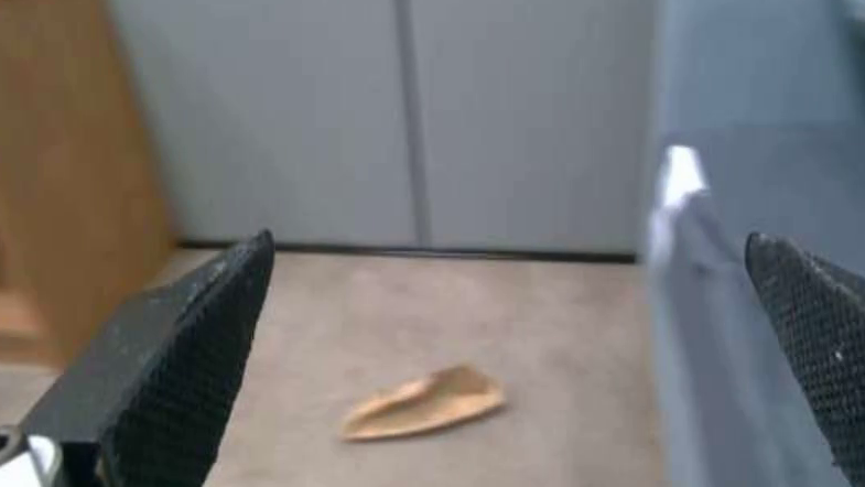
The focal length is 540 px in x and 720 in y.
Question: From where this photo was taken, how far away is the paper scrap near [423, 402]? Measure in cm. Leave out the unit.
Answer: 77.7

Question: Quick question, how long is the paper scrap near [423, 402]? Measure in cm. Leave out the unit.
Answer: 23.2

